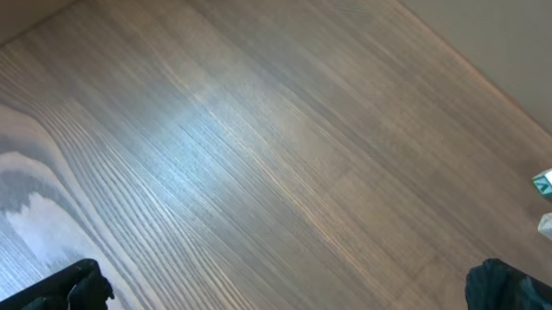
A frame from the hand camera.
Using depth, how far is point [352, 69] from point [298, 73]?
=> ~8.8 centimeters
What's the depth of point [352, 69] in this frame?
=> Looks like 60.0 centimeters.
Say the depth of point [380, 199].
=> 53.7 centimeters from the camera.
